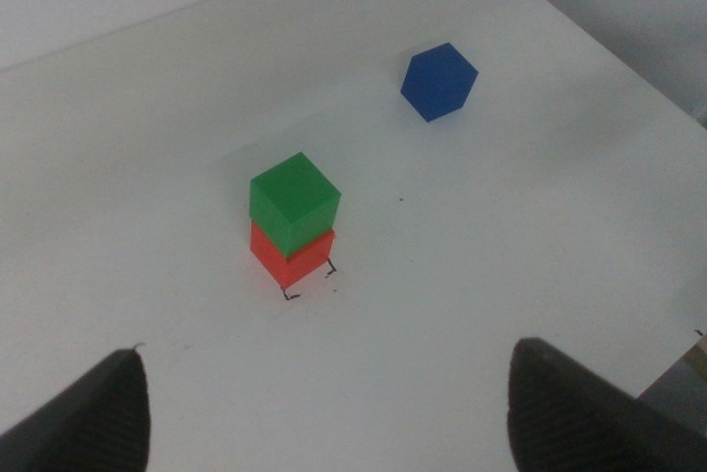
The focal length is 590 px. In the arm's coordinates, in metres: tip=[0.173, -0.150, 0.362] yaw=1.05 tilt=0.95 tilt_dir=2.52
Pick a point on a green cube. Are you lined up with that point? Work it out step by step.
Green cube: at (296, 201)
Where the gripper would land if lowered straight down: below the picture
Offset right in the picture ≈ 0.017 m
Offset up in the picture ≈ 0.213 m
Picture right, in the arm's axes = (cos(yaw), sin(yaw)) = (cos(1.05), sin(1.05)) = (0.498, 0.867)
Picture up, in the arm's axes = (-sin(yaw), cos(yaw)) = (-0.867, 0.498)
Move = offset right × picture right + offset up × picture up = 0.017 × (0.498, 0.867) + 0.213 × (-0.867, 0.498) = (-0.176, 0.121) m
Goal = tip + move = (0.173, -0.150) + (-0.176, 0.121) = (-0.003, -0.029) m
Length of the move = √((-0.176)² + 0.121²) = 0.214 m
Lined up (within 0.02 m)? 0.214 ≥ 0.02, so no
